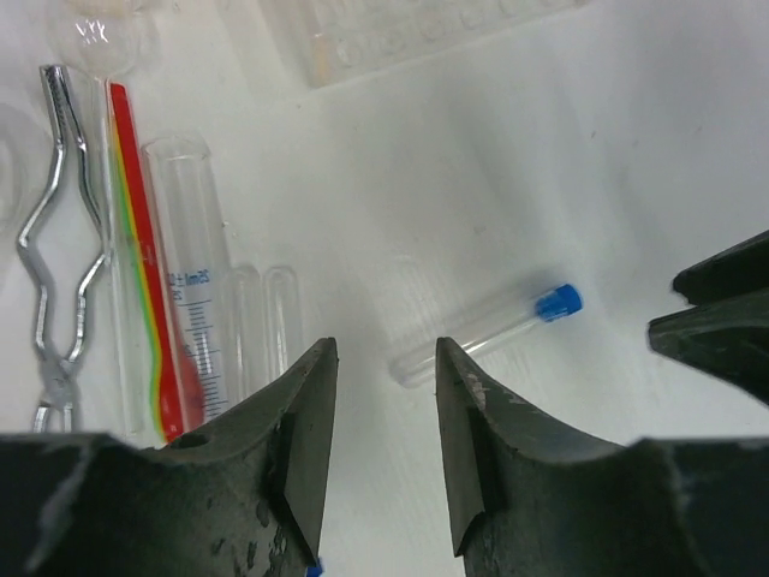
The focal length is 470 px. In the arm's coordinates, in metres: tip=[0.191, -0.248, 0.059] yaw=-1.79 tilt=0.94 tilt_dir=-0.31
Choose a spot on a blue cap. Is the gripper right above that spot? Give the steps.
Blue cap: at (561, 301)
Going straight down, the gripper lands at: (371, 340)
Offset right in the picture ≈ 0.080 m
Offset up in the picture ≈ 0.016 m
Picture right, in the arm's axes = (cos(yaw), sin(yaw)) = (cos(-1.79), sin(-1.79)) = (-0.217, -0.976)
Picture up, in the arm's axes = (-sin(yaw), cos(yaw)) = (0.976, -0.217)
Move = offset right × picture right + offset up × picture up = 0.080 × (-0.217, -0.976) + 0.016 × (0.976, -0.217) = (-0.002, -0.082) m
New position = tip + move = (0.191, -0.248) + (-0.002, -0.082) = (0.189, -0.330) m
Distance to move = √((-0.002)² + (-0.082)²) = 0.082 m
Lined up (within 0.02 m)? 0.082 ≥ 0.02, so no
